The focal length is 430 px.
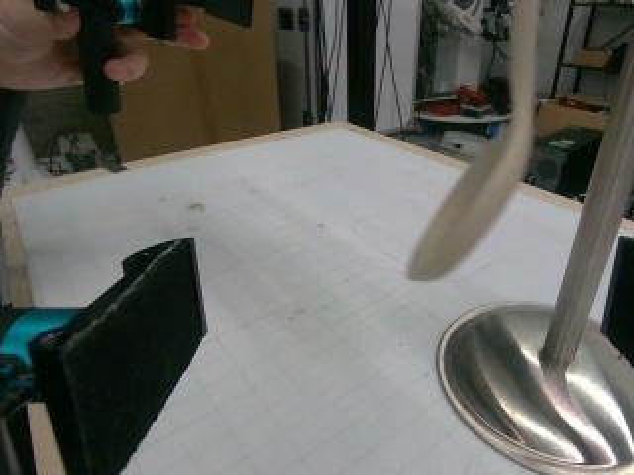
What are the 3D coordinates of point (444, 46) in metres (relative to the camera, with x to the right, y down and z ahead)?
(0.949, -1.420, 3.111)

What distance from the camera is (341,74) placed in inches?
62.73

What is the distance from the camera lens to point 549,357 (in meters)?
0.26

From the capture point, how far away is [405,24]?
94.24 inches

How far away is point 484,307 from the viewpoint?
32.2cm

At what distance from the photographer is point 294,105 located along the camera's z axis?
2.55 meters

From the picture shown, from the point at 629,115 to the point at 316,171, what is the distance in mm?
450

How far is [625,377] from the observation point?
250 mm

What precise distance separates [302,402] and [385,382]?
0.05 m

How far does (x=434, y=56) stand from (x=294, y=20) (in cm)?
133.3

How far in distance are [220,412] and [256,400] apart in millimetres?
21

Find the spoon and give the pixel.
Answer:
(482, 173)

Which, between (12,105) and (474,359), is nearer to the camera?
(474,359)

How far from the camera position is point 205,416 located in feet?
0.85

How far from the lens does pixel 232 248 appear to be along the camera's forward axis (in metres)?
0.43

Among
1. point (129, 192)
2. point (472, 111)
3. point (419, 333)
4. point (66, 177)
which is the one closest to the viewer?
point (419, 333)

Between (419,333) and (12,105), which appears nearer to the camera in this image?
(419,333)

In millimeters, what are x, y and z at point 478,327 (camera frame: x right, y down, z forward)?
(116, 65, 301)
